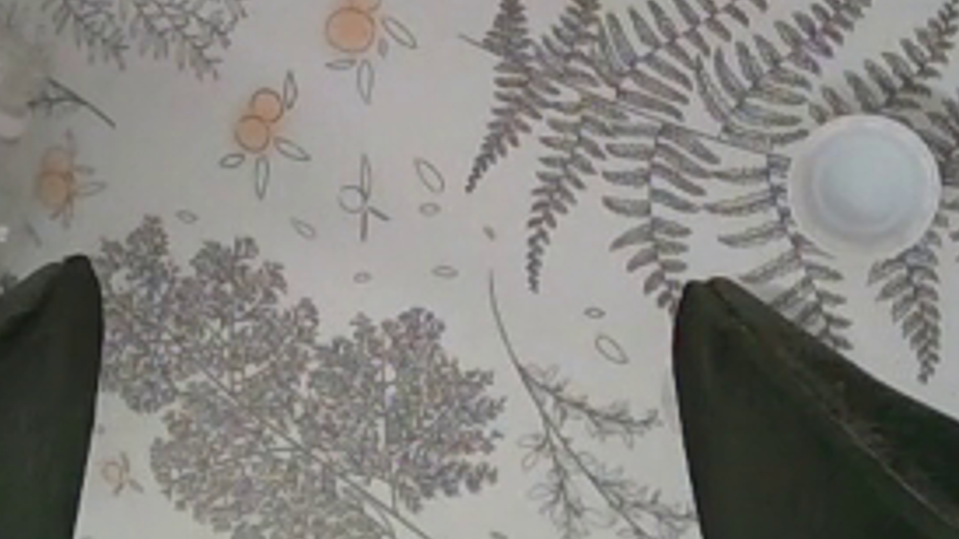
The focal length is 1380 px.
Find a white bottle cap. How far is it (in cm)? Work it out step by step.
Pixel: (859, 187)
Opposite edges: (789, 192), (939, 192)
Span in the image = 939 - 789 = 150 px
Real span: about 3.1 cm
Depth = focal length * real span / span in the image = 1380 * 3.1 / 150 = 28.5 cm
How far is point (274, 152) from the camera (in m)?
0.349
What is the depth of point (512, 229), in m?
0.328
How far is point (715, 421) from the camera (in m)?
0.129
